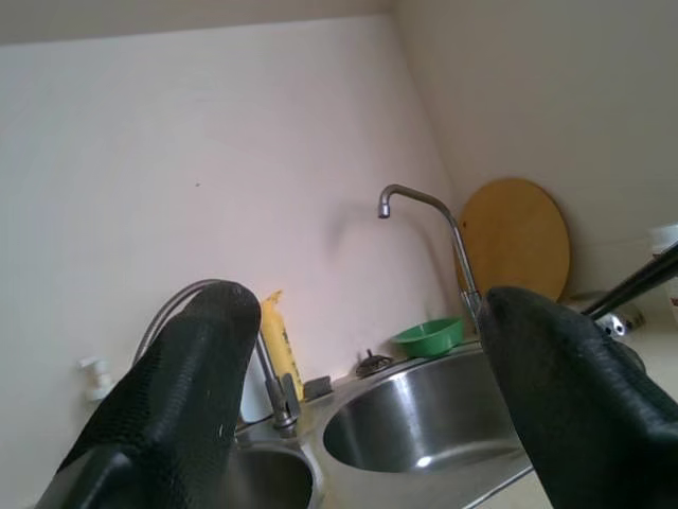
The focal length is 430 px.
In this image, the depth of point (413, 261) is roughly 92.5 cm.
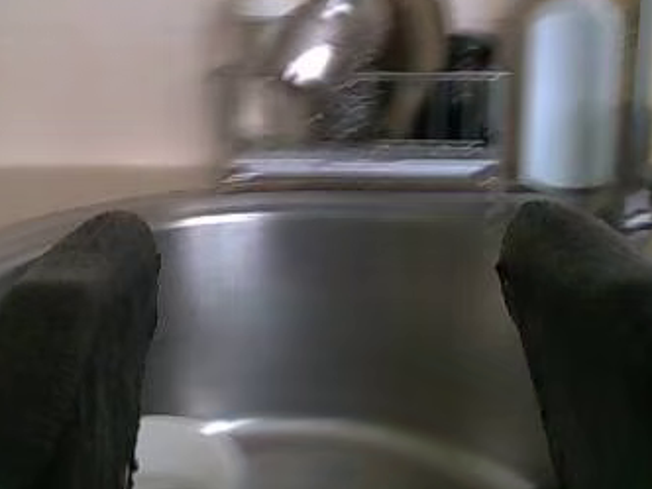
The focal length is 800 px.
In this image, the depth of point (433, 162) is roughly 55.5 cm.
